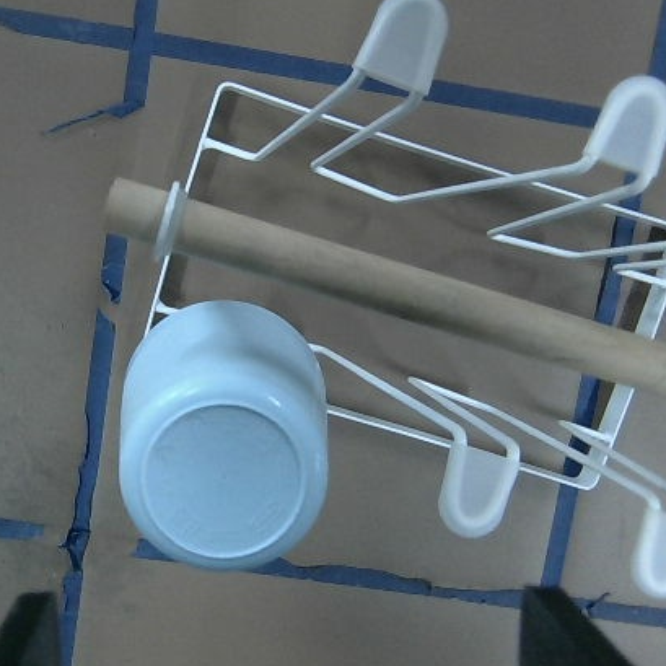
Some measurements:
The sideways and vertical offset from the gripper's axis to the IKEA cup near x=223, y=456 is 1.4 cm to the left and 2.2 cm up.
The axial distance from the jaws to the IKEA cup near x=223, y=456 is 4.4 cm.
